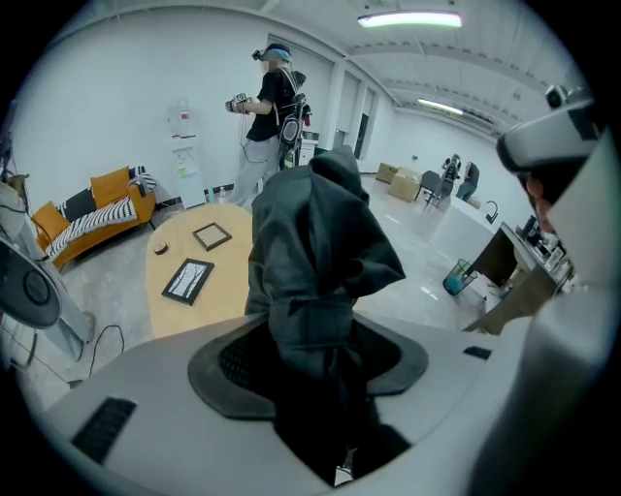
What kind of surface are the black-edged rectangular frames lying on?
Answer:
They are lying on a light wood-coloured tabletop with rounded corners.
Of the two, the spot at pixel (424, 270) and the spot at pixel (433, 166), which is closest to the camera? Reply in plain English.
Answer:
I'd say the spot at pixel (424, 270).
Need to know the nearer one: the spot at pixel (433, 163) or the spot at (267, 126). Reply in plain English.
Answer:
the spot at (267, 126)
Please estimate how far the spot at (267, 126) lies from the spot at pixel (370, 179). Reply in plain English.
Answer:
It's about 3.62 m.
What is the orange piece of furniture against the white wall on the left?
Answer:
It is a sofa with cushions on it.
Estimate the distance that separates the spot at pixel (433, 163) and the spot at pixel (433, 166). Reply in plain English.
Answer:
Somewhere around 0.09 m.
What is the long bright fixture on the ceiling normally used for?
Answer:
Lighting the room
